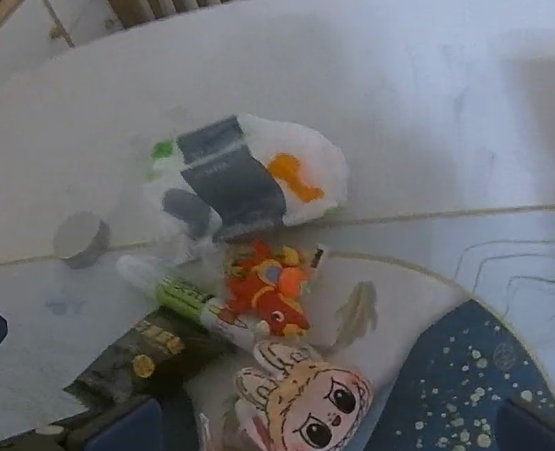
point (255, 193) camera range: 0.275m
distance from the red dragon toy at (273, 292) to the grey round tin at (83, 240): 0.155m
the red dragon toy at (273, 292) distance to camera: 0.240m
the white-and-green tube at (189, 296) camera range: 0.265m
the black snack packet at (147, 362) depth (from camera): 0.232m
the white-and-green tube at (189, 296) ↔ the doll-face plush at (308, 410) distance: 0.094m
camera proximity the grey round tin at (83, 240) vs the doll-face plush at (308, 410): the doll-face plush
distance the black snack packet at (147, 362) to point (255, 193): 0.102m
